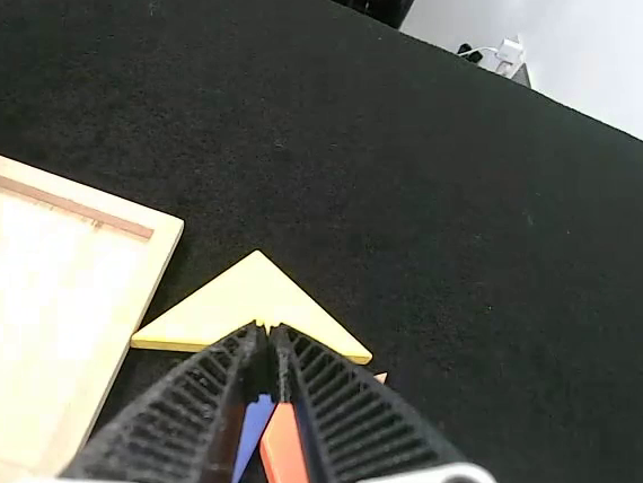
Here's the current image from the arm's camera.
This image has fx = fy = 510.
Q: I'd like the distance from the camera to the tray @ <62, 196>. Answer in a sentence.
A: The tray @ <62, 196> appears at a camera distance of 20.7 cm.
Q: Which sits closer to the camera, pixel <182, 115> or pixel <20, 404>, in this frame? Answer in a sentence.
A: Out of pixel <182, 115> and pixel <20, 404>, closest to the camera is pixel <20, 404>.
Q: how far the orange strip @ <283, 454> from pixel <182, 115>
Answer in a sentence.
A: A string stretched from the orange strip @ <283, 454> to pixel <182, 115> would measure 17.1 cm.
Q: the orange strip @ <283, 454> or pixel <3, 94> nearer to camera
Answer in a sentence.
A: Weighing the orange strip @ <283, 454> against pixel <3, 94> for camera distance, the nearer is the orange strip @ <283, 454>.
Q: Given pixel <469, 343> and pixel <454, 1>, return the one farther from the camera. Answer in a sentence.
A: Of pixel <469, 343> and pixel <454, 1>, the one with the larger depth is pixel <454, 1>.
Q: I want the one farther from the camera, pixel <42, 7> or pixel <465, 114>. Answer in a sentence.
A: Between pixel <42, 7> and pixel <465, 114>, the more distant from the lens is pixel <465, 114>.
